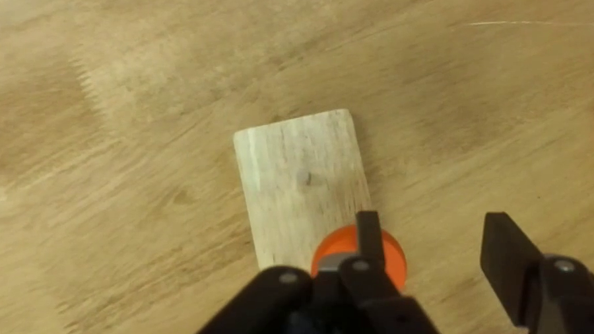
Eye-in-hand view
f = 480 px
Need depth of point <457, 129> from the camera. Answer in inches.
8.9 in
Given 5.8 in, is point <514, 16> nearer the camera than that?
No
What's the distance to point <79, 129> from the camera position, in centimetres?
23.5 cm
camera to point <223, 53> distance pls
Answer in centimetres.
23.7 cm
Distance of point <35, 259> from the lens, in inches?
9.0 in
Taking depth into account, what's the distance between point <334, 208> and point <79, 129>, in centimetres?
12.4 cm
